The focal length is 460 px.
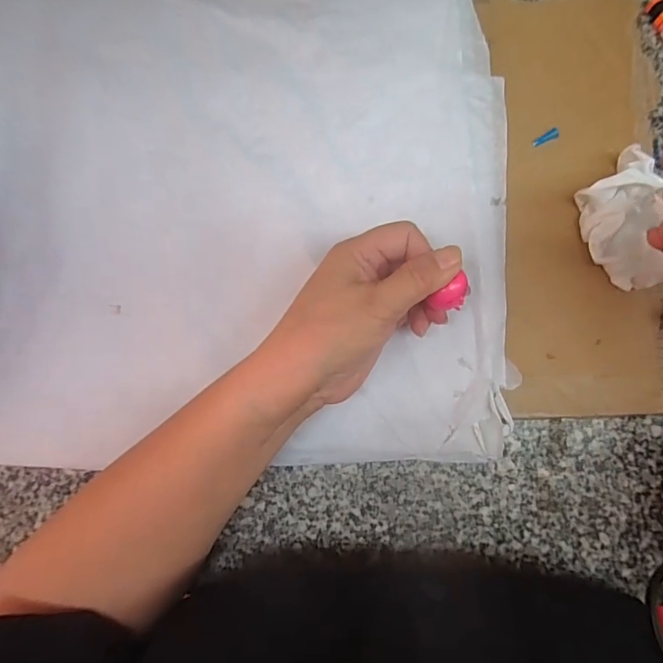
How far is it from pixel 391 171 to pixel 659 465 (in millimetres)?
262

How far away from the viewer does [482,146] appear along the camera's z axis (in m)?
0.300

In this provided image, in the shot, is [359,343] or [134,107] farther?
[134,107]

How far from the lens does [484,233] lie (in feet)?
0.965

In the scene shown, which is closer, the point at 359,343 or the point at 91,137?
the point at 359,343

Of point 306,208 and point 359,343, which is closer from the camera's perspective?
point 359,343

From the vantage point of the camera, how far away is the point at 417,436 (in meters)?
0.292

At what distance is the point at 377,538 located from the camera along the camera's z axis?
11.93 inches

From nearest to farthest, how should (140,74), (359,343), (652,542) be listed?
(359,343) → (652,542) → (140,74)

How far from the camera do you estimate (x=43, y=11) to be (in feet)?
1.091

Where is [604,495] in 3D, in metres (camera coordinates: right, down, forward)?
(0.178, 0.106, 0.295)

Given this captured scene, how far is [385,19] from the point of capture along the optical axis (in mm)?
309

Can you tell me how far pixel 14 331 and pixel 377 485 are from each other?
0.259 meters

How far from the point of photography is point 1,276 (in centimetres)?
32.2

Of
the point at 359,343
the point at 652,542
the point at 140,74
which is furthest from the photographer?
the point at 140,74

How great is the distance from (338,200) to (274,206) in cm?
4.3

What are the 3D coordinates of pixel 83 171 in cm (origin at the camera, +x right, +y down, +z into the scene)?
(-16.7, -10.9, 32.1)

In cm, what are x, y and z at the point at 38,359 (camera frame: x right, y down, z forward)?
(-19.1, 1.8, 31.9)

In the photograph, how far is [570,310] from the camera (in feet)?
0.970

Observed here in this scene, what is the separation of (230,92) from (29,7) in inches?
6.27

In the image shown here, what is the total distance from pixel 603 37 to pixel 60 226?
1.339 feet

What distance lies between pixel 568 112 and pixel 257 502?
34.3 centimetres

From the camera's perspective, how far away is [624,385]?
29.5 centimetres
